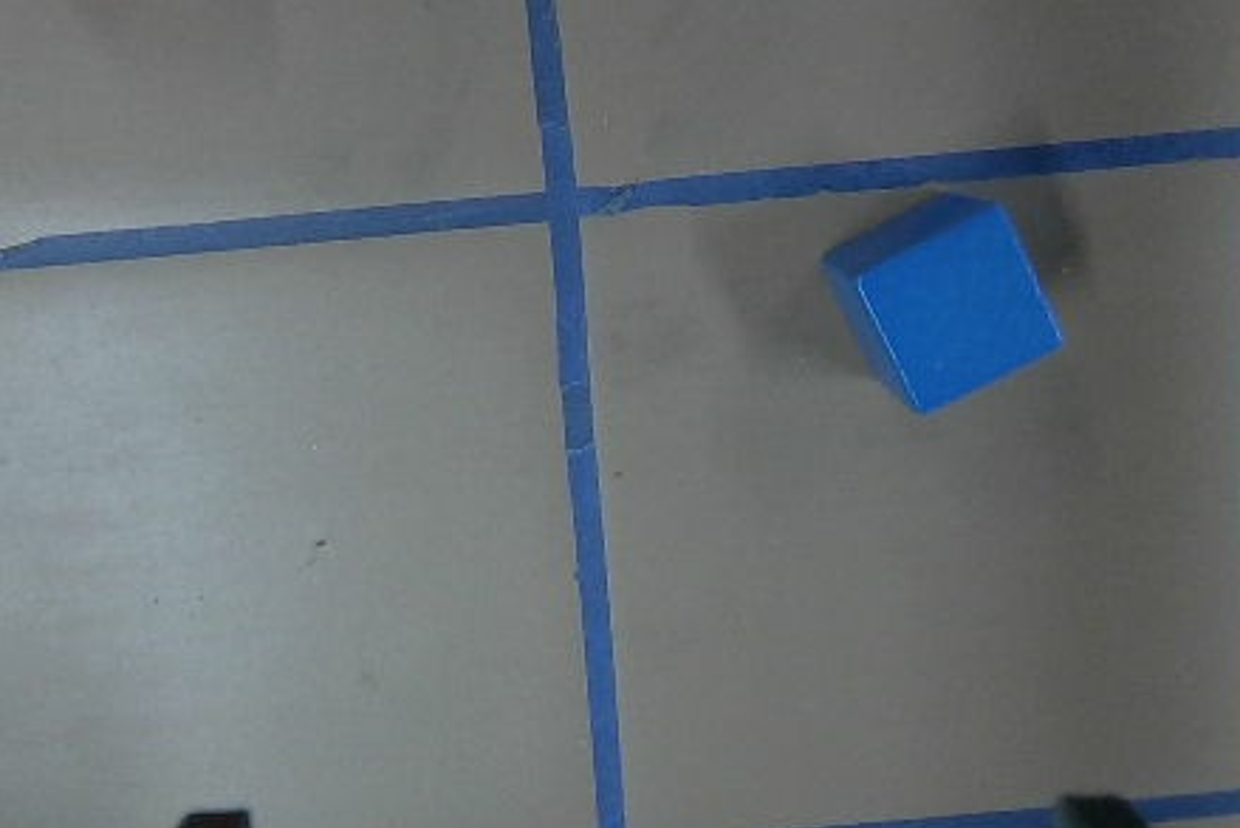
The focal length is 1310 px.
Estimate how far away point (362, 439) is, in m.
0.450
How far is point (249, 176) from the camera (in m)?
0.432
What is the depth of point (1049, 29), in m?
0.425
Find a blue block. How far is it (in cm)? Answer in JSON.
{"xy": [942, 295], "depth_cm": 38.9}
